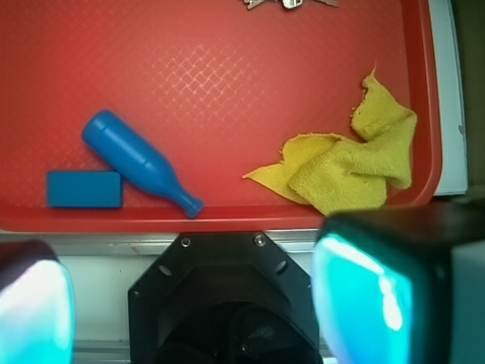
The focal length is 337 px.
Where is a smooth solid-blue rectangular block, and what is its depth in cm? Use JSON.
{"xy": [83, 190], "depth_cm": 26.9}
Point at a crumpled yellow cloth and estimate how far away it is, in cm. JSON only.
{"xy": [345, 162], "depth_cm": 26.6}
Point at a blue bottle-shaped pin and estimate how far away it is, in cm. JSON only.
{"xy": [140, 164], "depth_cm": 25.8}
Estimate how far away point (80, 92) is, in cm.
28.6
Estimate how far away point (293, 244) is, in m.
0.282
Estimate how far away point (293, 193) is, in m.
0.281
